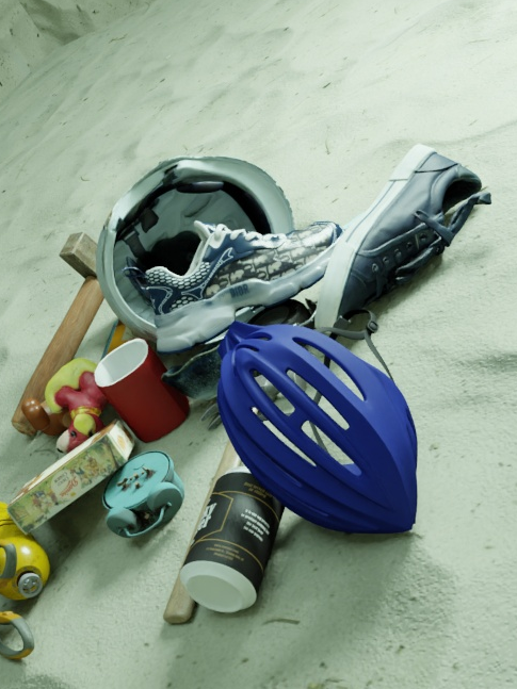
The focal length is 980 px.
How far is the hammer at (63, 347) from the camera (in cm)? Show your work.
Opposite edges: (89, 237), (31, 437)
Real size parallel to the image plane ≈ 30.6 cm
Apparent size = √((89 - 31)² + (437 - 237)²) = 208 px
Depth = focal length × real size / apparent size = 980 × 30.6 / 208 = 144.2 cm
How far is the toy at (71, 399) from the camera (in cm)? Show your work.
Opposite edges: (74, 358), (74, 448)
Real size parallel to the image plane ≈ 11.7 cm
Apparent size = 448 - 358 = 90 px
Depth = focal length × real size / apparent size = 980 × 11.7 / 90 = 127.4 cm
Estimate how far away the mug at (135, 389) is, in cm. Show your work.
Opposite edges: (114, 349), (169, 433)
Real size parallel to the image plane ≈ 12.6 cm
Apparent size = √((169 - 114)² + (433 - 349)²) = 100 px
Depth = focal length × real size / apparent size = 980 × 12.6 / 100 = 123.5 cm
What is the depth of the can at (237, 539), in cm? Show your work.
Opposite edges: (249, 471), (198, 604)
Real size parallel to the image plane ≈ 13.4 cm
Apparent size = √((249 - 198)² + (604 - 471)²) = 142 px
Depth = focal length × real size / apparent size = 980 × 13.4 / 142 = 92.5 cm
